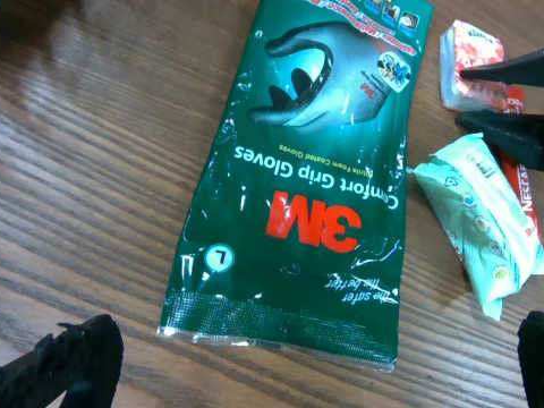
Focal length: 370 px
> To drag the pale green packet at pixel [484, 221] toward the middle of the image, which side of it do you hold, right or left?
Left
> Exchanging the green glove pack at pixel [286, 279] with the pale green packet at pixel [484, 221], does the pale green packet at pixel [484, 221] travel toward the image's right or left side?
Left
